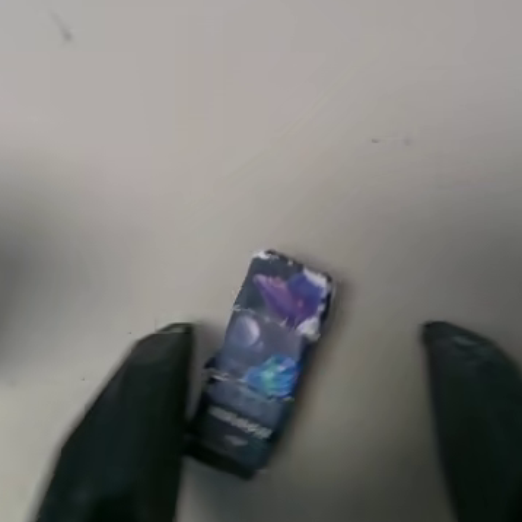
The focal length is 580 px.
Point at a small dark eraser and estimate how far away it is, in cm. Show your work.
Location: (282, 306)
Edges: (218, 465), (299, 263)
Size in the image = √((299 − 218)² + (465 − 263)²) = 218 px
Physical size ≈ 4.3 cm
Distance = focal length × physical size / size in the image = 580 × 4.3 / 218 = 11.4 cm
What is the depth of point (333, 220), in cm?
12.3
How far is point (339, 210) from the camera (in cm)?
12.3
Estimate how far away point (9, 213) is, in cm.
13.2
